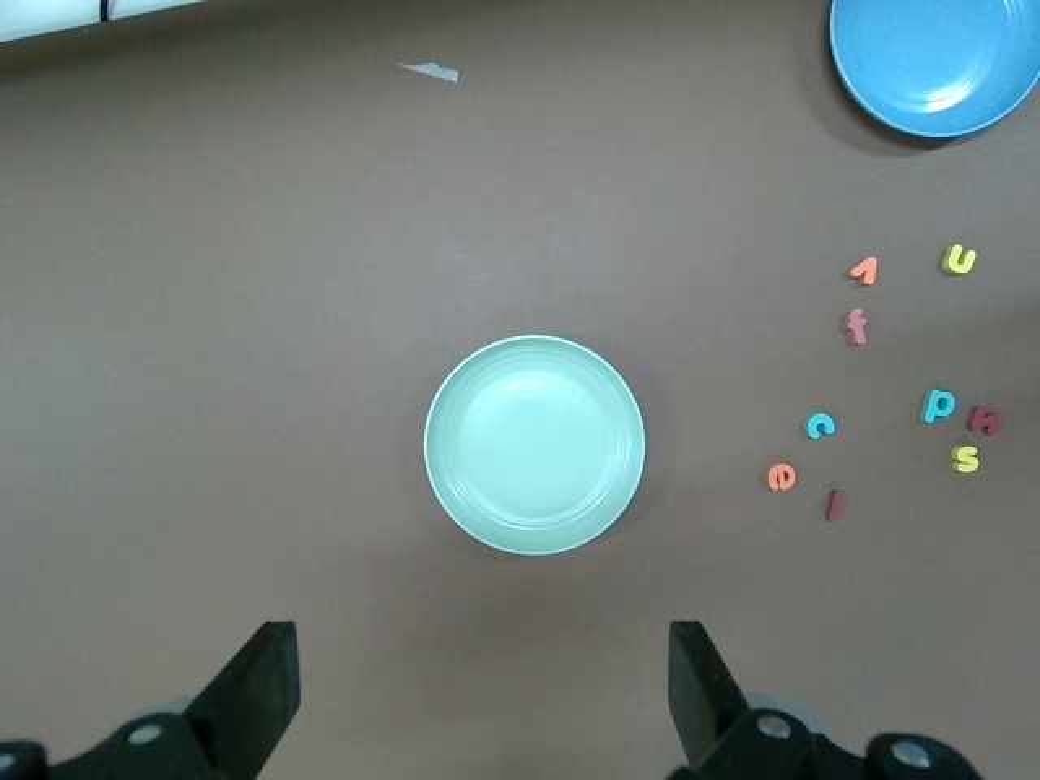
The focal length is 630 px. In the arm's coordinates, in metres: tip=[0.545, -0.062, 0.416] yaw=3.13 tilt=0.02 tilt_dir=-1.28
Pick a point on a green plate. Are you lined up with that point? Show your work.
Green plate: at (537, 437)
Spot straight below the gripper: (517, 433)
Offset right in the image ≈ 0.018 m
Offset up in the image ≈ -0.005 m
Image right, in the arm's axes = (cos(yaw), sin(yaw)) = (cos(3.13), sin(3.13)) = (-1.000, 0.012)
Image up, in the arm's axes = (-sin(yaw), cos(yaw)) = (-0.012, -1.000)
Move = offset right × image right + offset up × image up = 0.018 × (-1.000, 0.012) + (-0.005) × (-0.012, -1.000) = (-0.018, 0.005) m
Goal = tip + move = (0.545, -0.062) + (-0.018, 0.005) = (0.527, -0.057) m
Distance to move = √((-0.018)² + 0.005²) = 0.019 m
Lined up (within 0.02 m)? 0.019 < 0.02, so yes
